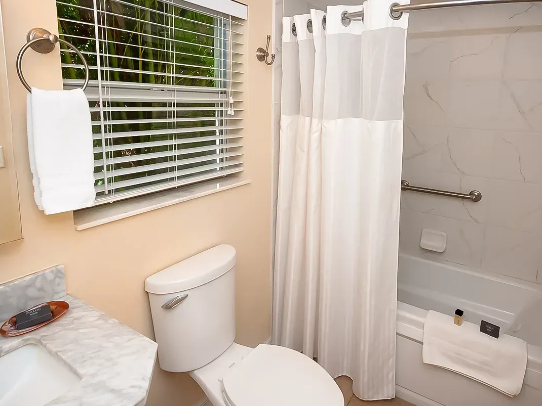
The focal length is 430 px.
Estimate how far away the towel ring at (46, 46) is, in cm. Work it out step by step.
Edge pixels: (16, 68), (89, 68)
Actual size ~ 19.2 cm
Apparent size = 89 - 16 = 73 px
Depth = focal length * actual size / apparent size = 430 * 19.2 / 73 = 113.1 cm
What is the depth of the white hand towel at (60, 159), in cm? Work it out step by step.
Edge pixels: (59, 89), (65, 212)
Actual size ~ 34.1 cm
Apparent size = sqrt((65 - 59)**2 + (212 - 89)**2) = 123 px
Depth = focal length * actual size / apparent size = 430 * 34.1 / 123 = 119.2 cm
